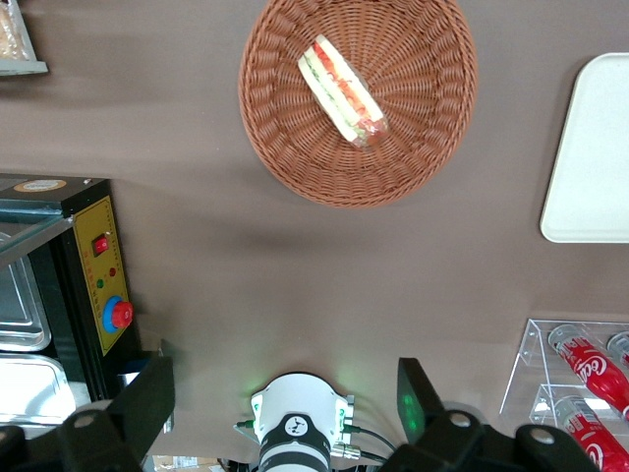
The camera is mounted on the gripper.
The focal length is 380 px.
Query: Determine whether the sandwich at column 343, row 90 is narrower than 3 inches. Yes or no?
Result: yes
Query: Does the sandwich at column 343, row 90 or the yellow panel at column 99, row 285 sit farther from the camera?
Result: yellow panel
Query: In three-dimensional space, how far apart are the round reddish-brown basket at column 296, row 147 and the sandwich at column 343, row 90? [inches] Number only.
Result: 5.2
Query: Please determine how far apart the yellow panel at column 99, row 285 and the beige tray at column 595, row 147 are. [inches] Number only.
Result: 29.4
